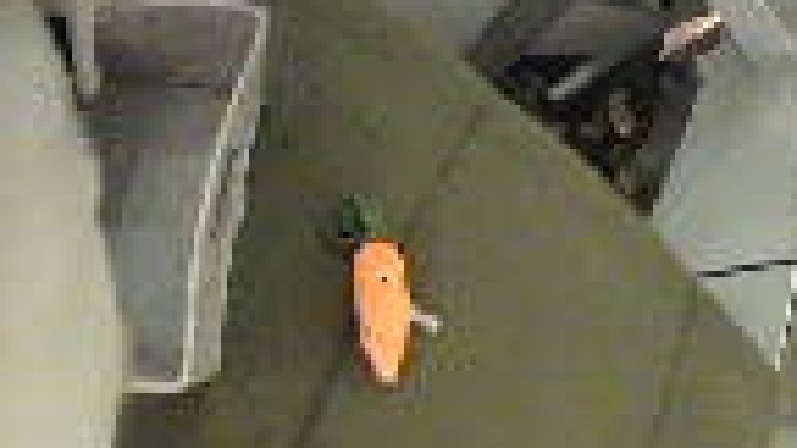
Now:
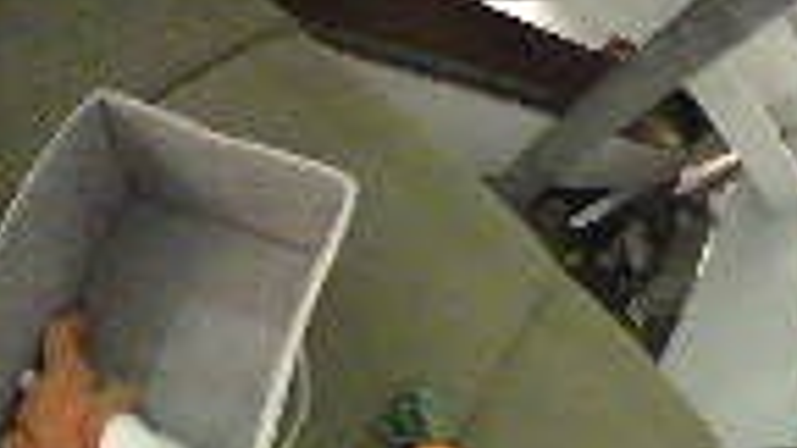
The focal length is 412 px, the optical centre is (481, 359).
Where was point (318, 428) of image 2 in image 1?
[271, 238]
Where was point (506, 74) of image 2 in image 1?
out of view
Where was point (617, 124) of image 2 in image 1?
out of view
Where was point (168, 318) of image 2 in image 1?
[134, 167]
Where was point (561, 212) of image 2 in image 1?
[536, 83]
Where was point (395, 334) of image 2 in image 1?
[335, 154]
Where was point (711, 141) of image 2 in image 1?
[689, 2]
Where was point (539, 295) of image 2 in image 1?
[474, 115]
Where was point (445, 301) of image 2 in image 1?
[380, 123]
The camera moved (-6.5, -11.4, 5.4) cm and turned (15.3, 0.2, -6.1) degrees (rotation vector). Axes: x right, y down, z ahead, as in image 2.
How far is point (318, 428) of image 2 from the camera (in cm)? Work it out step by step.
Match in image 1: (271, 238)
Lens distortion: too large to triangulate
Depth by eye ≈ 41.1 cm
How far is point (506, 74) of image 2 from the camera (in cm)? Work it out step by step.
Match in image 1: out of view, so can't triangulate
Depth by eye ≈ 371.6 cm
